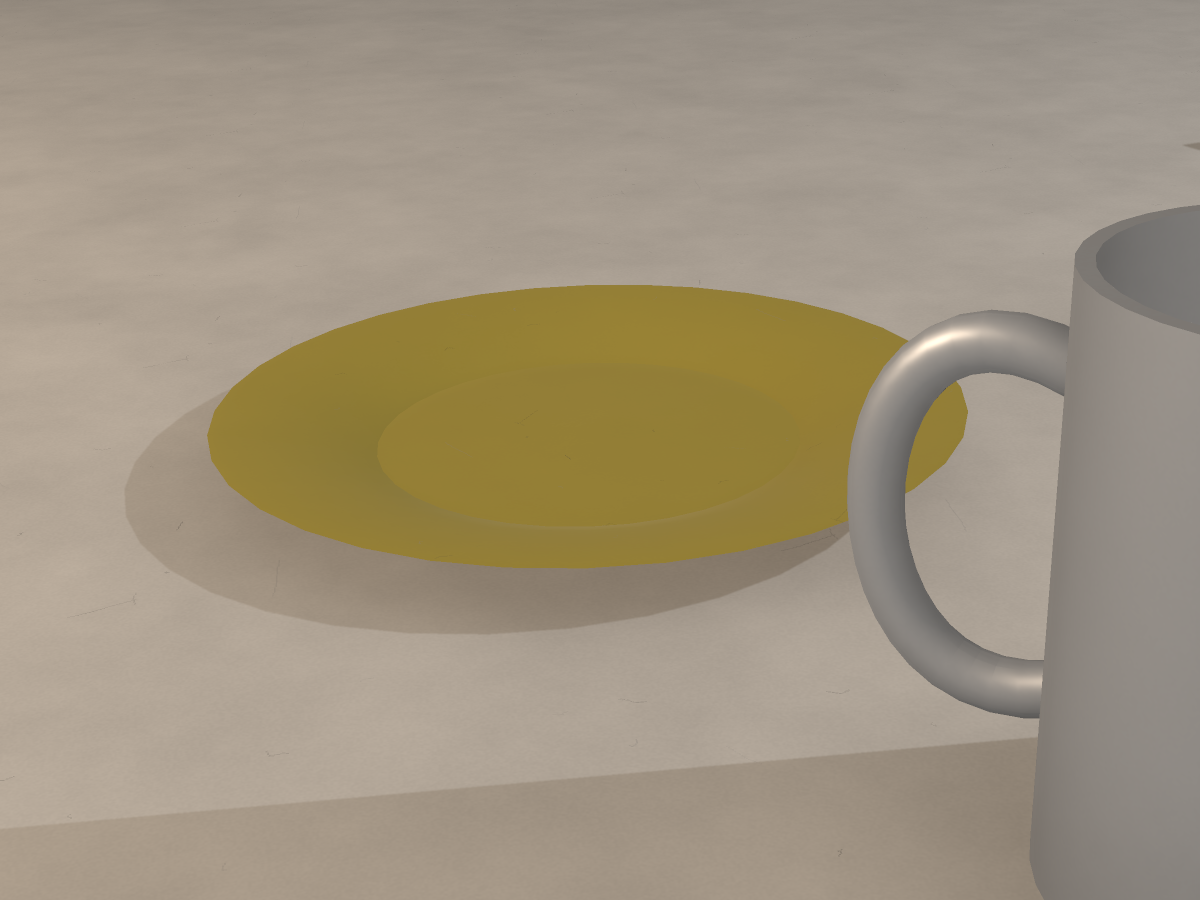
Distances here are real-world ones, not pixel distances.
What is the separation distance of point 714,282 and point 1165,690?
14.17 inches

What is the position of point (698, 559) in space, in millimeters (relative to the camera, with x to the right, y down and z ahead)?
(23, 25, 401)

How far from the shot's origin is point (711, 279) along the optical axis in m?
0.595

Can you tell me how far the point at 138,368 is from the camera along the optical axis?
1.744ft

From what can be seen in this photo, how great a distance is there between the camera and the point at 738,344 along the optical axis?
507mm

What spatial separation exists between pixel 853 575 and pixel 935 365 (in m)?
0.120

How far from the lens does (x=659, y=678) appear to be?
35.3 cm

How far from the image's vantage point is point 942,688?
30.2cm

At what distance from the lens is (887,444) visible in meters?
0.289

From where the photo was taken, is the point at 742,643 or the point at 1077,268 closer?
the point at 1077,268

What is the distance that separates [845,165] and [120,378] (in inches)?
13.29

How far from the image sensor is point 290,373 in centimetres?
48.5

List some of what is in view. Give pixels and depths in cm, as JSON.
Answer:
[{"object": "plate", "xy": [568, 426], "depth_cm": 46.7}]

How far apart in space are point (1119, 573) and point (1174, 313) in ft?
0.188

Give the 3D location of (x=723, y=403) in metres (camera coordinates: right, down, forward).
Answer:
(0.034, -0.013, 0.479)

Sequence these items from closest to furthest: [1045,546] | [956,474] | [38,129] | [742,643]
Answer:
[742,643] < [1045,546] < [956,474] < [38,129]

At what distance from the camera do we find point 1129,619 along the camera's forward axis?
24.8cm

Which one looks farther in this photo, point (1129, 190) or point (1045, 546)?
point (1129, 190)
